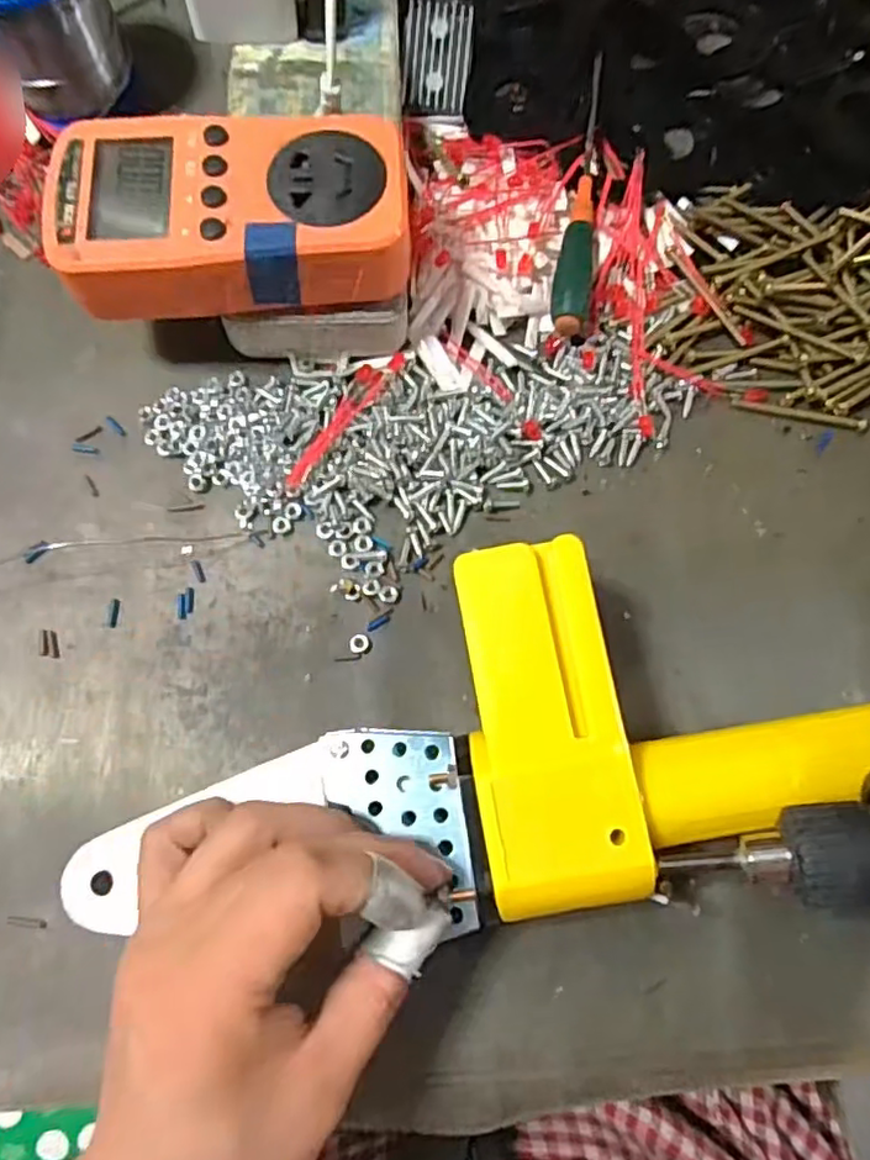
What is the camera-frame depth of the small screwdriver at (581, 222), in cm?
32.2
